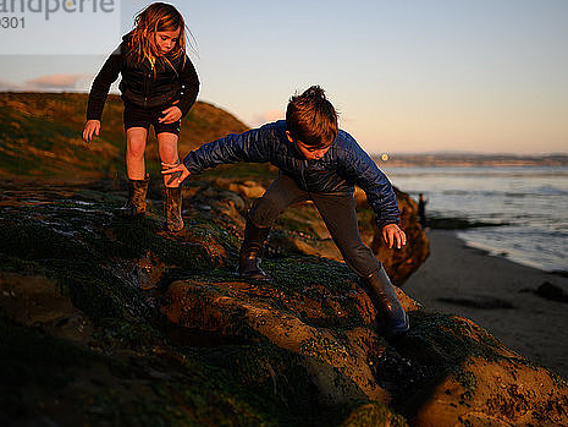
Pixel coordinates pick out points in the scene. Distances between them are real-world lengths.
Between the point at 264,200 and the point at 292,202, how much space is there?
29 centimetres

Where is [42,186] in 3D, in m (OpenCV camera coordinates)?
(-4.62, -0.52, 9.20)

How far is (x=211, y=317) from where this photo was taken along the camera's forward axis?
3728 mm

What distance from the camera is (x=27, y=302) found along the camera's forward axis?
2.74 meters

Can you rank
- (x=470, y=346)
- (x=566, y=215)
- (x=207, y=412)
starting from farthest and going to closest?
(x=566, y=215) > (x=470, y=346) > (x=207, y=412)

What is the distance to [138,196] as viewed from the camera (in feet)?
18.2

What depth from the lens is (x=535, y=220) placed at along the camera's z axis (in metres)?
26.9

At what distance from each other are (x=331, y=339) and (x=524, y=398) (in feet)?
5.42

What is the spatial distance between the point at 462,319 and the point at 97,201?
563 centimetres

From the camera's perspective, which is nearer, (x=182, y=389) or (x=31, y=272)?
(x=182, y=389)

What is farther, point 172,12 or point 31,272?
point 172,12

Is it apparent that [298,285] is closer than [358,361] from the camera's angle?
No

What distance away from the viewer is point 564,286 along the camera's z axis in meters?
12.5

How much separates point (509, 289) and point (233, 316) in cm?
1103

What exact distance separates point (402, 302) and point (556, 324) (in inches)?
235

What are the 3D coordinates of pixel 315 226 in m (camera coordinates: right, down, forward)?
(0.65, 0.27, 9.52)

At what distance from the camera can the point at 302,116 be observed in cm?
397

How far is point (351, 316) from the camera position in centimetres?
465

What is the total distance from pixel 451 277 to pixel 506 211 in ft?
71.6

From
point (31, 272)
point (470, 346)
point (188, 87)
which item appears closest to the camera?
point (31, 272)

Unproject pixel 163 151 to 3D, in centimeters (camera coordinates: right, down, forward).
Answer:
(-140, -73, 553)

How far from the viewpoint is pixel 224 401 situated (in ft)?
7.96

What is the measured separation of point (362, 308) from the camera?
15.8 ft
